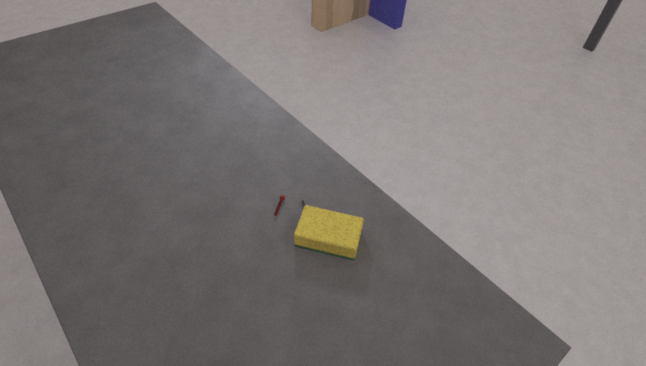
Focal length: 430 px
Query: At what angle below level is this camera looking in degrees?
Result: 47°.
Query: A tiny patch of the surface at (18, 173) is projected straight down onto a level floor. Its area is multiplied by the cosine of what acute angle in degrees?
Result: 0°.
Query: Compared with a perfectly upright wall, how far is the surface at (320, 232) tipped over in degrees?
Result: 90°.
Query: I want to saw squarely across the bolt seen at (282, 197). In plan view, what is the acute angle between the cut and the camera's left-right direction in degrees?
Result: 10°.
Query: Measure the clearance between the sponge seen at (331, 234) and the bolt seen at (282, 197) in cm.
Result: 4.5 cm.
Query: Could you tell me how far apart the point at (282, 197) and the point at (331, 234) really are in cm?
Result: 13.2 cm.
